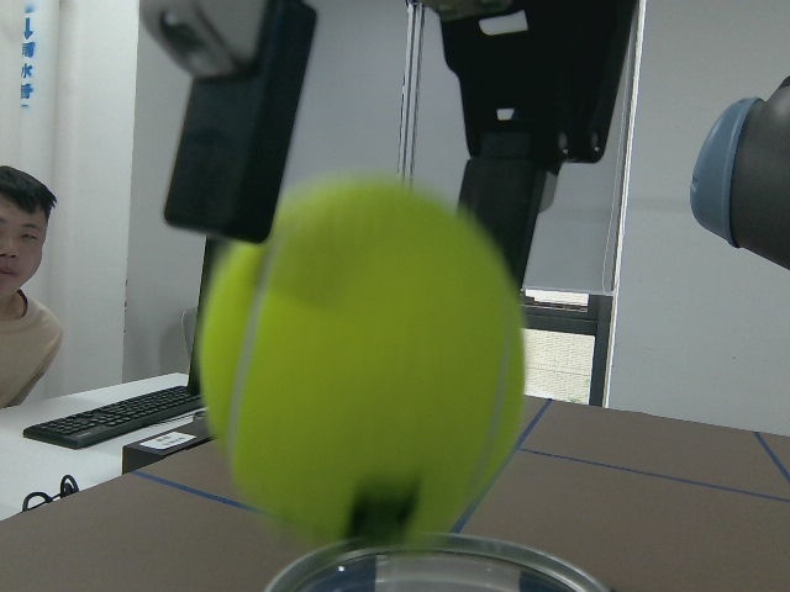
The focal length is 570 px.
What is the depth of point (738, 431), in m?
1.12
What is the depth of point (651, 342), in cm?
226.1
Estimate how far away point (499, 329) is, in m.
0.14
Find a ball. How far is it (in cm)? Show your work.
Position in the image: (361, 342)
Opposite edges: (358, 179), (364, 537)
Size in the image = sqrt((364 - 358)**2 + (537 - 179)**2) = 358 px
Real size ~ 8.2 cm
Depth = focal length * real size / size in the image = 570 * 8.2 / 358 = 13.1 cm
